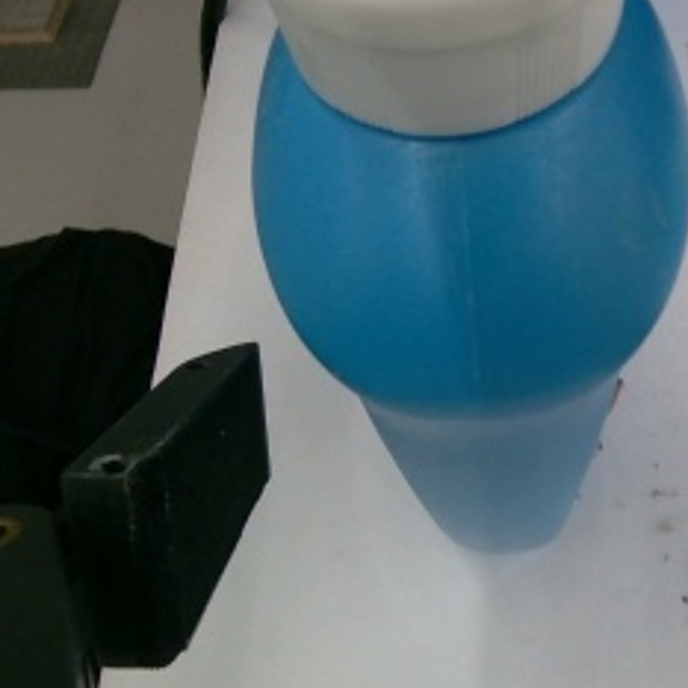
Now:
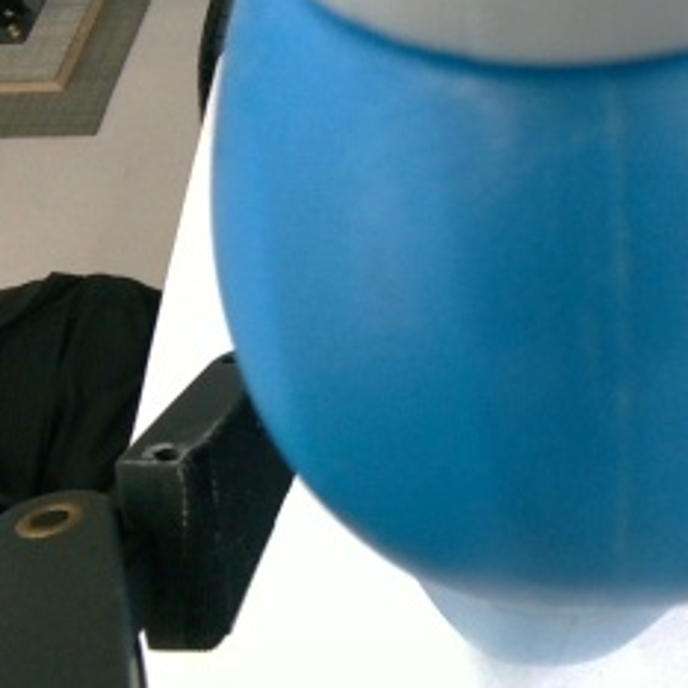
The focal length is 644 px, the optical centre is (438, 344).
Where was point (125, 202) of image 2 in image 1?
[122, 156]
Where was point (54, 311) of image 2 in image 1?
[68, 264]
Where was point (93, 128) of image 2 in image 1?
[86, 81]
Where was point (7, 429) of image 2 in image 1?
[30, 372]
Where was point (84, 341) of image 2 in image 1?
[97, 291]
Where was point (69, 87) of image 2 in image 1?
[60, 38]
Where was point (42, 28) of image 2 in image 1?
out of view
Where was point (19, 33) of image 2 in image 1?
out of view
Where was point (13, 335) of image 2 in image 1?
[31, 286]
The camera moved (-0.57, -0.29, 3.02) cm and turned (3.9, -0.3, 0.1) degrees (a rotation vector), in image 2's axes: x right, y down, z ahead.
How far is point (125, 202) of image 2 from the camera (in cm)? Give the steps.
In image 1: (122, 156)
Lens distortion: small
With the camera's turn undone = (122, 156) rotated by (-3.9, 0.3, -0.1) degrees = (131, 204)
Disparity in x = 131 - 125 = 6 px, too small to triangulate
Depth by eye ≈ 110.3 cm
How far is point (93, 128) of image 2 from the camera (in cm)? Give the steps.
In image 1: (86, 81)
Lens distortion: small
With the camera's turn undone = (86, 81) rotated by (-3.9, 0.3, -0.1) degrees = (99, 132)
Disparity in x = 99 - 93 = 6 px, too small to triangulate
Depth by eye ≈ 119.2 cm
